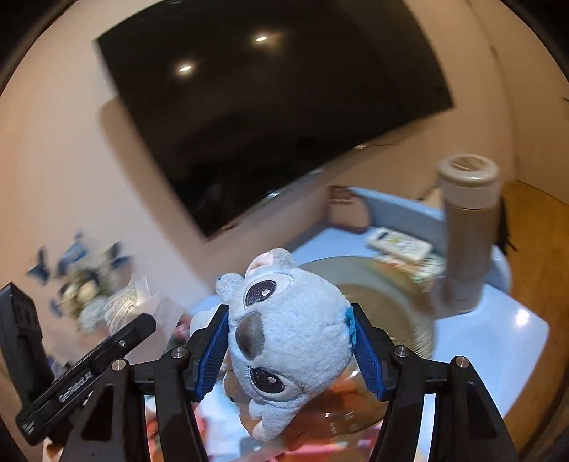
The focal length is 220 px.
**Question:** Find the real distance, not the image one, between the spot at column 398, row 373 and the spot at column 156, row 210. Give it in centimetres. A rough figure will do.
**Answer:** Roughly 52 cm.

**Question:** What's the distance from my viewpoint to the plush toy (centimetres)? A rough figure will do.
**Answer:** Roughly 10 cm.

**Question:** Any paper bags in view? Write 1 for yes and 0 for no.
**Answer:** 0

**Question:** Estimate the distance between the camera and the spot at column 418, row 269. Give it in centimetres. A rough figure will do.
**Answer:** Roughly 33 cm.

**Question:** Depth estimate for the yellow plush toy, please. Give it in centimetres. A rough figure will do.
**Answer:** This photo doesn't show any yellow plush toy.

